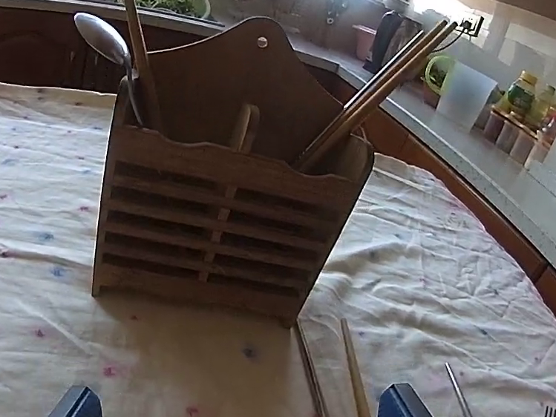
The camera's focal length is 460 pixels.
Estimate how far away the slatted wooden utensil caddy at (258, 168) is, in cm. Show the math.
Physical size ≈ 14.4 cm
Edges: (108, 145), (363, 185)
Apparent size = √((363 - 108)² + (185 - 145)²) = 258 px
Distance = focal length · physical size / apparent size = 460 · 14.4 / 258 = 25.7 cm
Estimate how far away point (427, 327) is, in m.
0.365
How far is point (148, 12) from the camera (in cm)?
108.4
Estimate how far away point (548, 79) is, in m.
1.038
